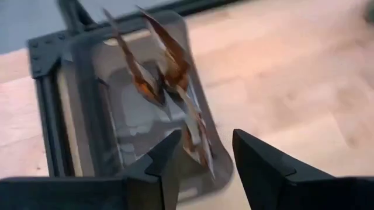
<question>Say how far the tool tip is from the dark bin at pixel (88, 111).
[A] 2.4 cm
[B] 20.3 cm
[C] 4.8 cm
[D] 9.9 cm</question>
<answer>[B]</answer>
